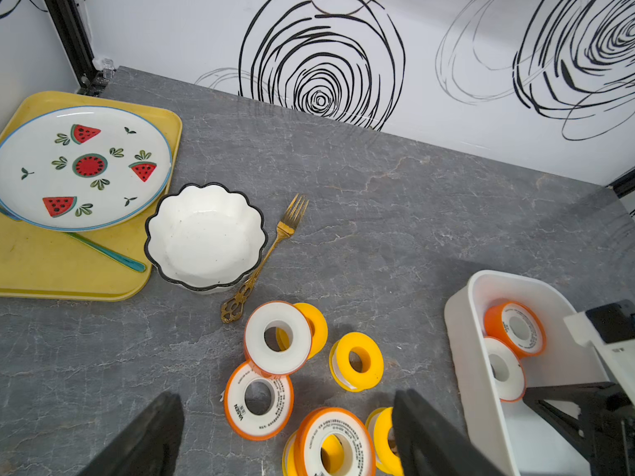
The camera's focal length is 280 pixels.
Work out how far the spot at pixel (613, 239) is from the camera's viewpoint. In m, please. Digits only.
0.638

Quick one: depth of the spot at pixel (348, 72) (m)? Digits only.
0.539

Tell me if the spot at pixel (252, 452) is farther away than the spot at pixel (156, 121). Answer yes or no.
no

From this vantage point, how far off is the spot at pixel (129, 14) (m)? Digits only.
0.439

